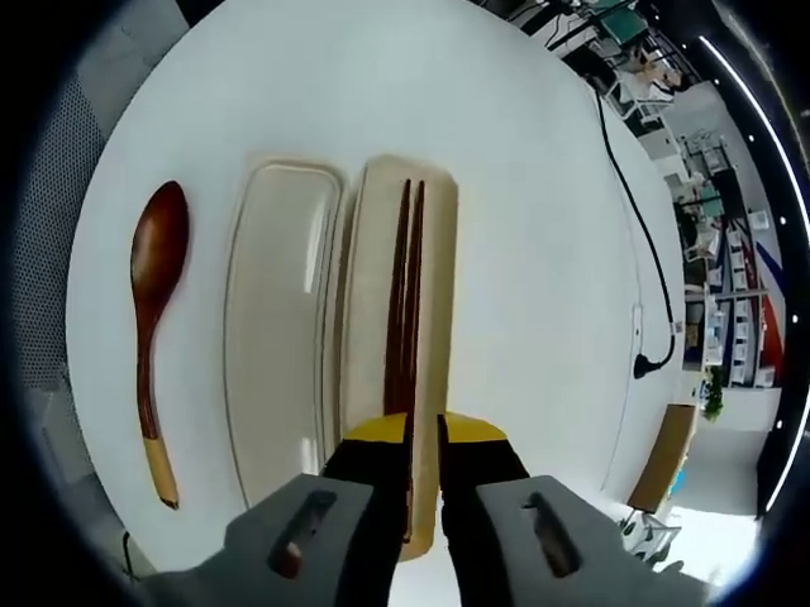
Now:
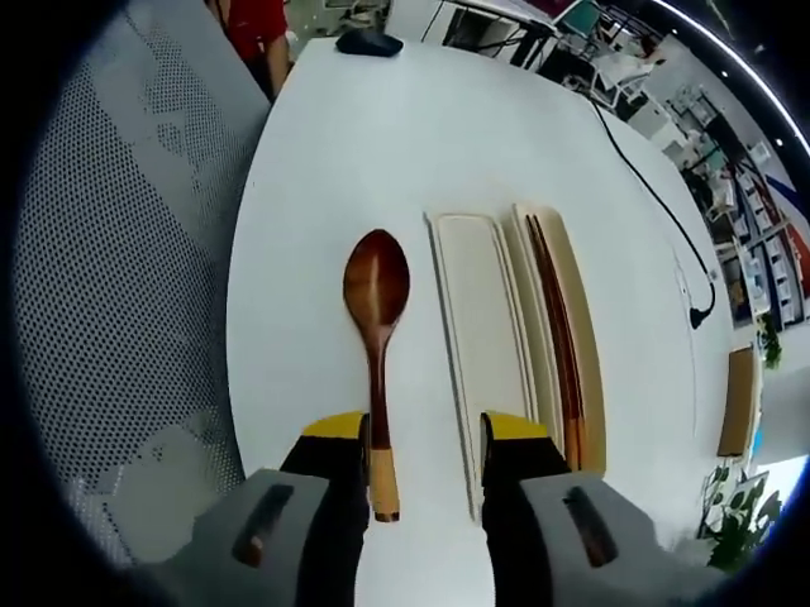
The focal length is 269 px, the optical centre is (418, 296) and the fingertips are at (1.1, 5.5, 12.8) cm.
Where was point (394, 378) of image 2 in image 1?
[163, 367]
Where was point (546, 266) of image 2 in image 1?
[409, 245]
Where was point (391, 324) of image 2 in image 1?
[161, 302]
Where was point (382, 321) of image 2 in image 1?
[150, 298]
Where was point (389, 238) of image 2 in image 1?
[180, 193]
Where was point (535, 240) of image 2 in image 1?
[407, 213]
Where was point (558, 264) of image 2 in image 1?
[430, 247]
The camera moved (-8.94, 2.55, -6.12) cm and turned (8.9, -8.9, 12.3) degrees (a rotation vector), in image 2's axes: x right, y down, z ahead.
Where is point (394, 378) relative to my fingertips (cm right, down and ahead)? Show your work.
Match in image 1: (163, 367)
Lens distortion: too large to triangulate
Depth by eye ≈ 15.8 cm
Right of the camera ≈ -1.4 cm
Down from the camera ≈ 5.0 cm
Offset = (right, down, depth) − fingertips = (-1.4, 5.0, 15.8) − (1.1, 5.5, 12.8) = (-2.5, -0.5, 3.0) cm
Would closing now pinch that exact spot? no
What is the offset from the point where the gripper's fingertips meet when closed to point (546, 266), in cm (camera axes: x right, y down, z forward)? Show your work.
Match in image 1: (409, 245)
Lens distortion: too large to triangulate
Depth by eye ≈ 19.8 cm
Right of the camera ≈ 10.3 cm
Down from the camera ≈ -2.5 cm
Offset = (right, down, depth) − fingertips = (10.3, -2.5, 19.8) − (1.1, 5.5, 12.8) = (9.2, -8.0, 7.0) cm
Would closing now pinch that exact spot? no
